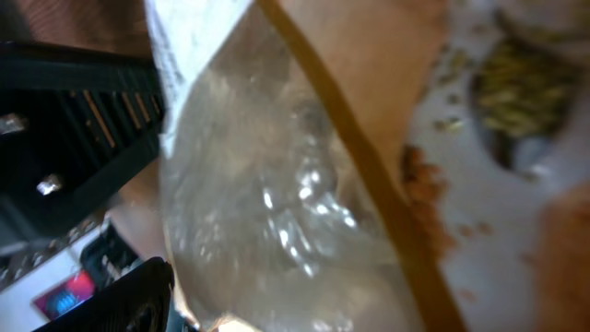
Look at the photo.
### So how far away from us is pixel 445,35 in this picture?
About 59 millimeters.

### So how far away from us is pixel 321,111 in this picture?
About 87 millimeters.

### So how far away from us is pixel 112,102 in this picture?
About 101 millimeters.

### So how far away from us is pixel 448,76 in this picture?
About 62 millimeters.

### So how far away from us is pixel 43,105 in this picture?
About 93 millimeters.

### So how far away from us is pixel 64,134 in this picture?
About 98 millimeters.

